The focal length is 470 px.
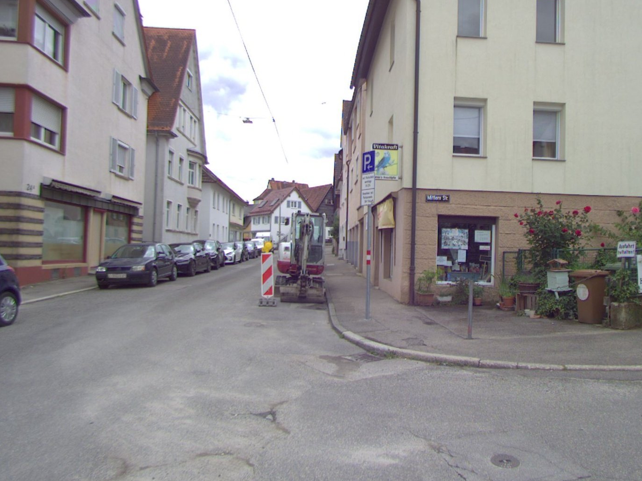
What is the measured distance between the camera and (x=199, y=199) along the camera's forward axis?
4038 cm

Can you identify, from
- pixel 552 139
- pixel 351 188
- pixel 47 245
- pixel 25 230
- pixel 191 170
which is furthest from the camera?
pixel 191 170

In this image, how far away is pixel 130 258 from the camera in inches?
616

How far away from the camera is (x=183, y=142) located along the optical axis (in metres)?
32.1

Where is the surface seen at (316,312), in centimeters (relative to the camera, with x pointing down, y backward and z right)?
(155, -1047, -7)

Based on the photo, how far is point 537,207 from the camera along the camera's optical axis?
11.6 meters

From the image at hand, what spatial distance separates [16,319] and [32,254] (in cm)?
719

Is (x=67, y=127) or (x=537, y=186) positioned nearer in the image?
(x=537, y=186)

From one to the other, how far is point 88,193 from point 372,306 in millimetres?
13037

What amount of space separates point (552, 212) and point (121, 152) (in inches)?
768

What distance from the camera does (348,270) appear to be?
24.2 m

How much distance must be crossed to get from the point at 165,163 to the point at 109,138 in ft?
25.5

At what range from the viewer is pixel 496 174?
38.0 ft

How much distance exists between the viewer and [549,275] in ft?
29.7

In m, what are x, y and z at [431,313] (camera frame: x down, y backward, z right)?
(1.48, -9.65, 2.33)

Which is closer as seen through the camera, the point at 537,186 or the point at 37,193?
the point at 537,186

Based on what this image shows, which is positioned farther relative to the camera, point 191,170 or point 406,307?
point 191,170

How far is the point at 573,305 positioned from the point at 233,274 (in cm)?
1528

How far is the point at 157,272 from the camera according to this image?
638 inches

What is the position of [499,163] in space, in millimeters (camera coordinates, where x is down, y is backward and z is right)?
(-1897, -11599, 4570)

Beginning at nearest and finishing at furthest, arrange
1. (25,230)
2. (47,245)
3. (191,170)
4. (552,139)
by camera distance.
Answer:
1. (552,139)
2. (25,230)
3. (47,245)
4. (191,170)

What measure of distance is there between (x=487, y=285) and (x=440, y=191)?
2.58 m

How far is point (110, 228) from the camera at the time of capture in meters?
21.7
